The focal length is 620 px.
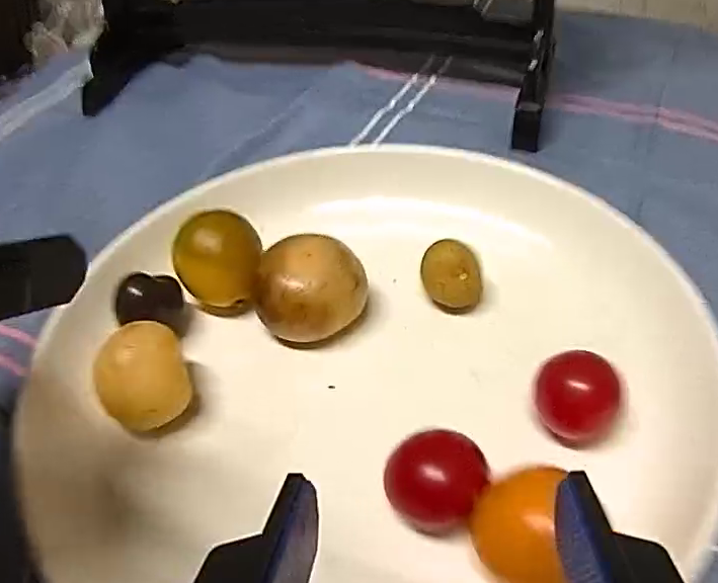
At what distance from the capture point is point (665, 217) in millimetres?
293

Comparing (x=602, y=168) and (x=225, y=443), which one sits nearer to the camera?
(x=225, y=443)

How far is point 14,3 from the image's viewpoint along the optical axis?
123.4 cm

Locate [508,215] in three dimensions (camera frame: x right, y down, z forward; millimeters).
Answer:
(67, -35, 275)

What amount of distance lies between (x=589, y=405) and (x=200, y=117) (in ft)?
1.055

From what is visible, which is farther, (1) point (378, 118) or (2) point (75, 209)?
(1) point (378, 118)

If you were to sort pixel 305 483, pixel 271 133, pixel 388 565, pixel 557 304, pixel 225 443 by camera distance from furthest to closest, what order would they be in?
pixel 271 133 → pixel 557 304 → pixel 225 443 → pixel 388 565 → pixel 305 483

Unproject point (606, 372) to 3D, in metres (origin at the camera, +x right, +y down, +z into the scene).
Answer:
(0.081, 0.026, 0.192)

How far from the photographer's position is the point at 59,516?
178 mm

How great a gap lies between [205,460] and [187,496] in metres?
0.016

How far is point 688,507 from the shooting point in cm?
15.8

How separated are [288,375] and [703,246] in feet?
0.680

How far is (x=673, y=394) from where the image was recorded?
19.7cm

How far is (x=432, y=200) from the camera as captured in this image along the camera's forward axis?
289mm

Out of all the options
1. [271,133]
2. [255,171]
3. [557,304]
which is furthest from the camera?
[271,133]

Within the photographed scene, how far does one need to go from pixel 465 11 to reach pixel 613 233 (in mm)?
228

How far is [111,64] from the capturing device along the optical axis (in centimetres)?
46.6

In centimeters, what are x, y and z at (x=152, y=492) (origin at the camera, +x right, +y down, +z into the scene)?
(-7.5, 6.9, 20.4)

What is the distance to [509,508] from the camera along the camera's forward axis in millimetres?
157

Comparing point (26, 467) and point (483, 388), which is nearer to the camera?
point (26, 467)

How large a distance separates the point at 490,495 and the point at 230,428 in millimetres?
103

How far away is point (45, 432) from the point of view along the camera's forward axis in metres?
0.200

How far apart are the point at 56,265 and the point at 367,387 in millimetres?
124
